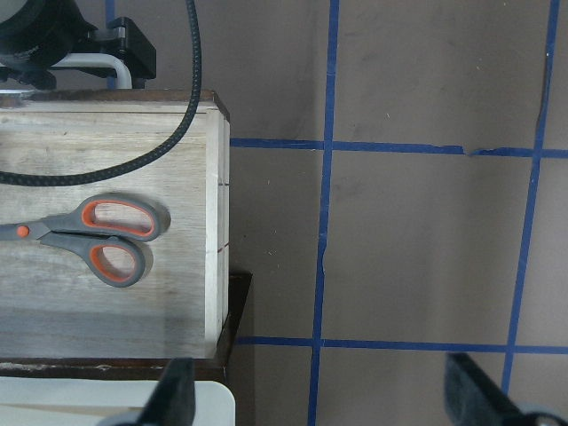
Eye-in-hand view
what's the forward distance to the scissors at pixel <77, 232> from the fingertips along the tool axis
19.7 cm.
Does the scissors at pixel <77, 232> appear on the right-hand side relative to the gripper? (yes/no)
No.
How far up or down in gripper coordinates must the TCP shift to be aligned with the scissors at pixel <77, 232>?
2.1 cm up.
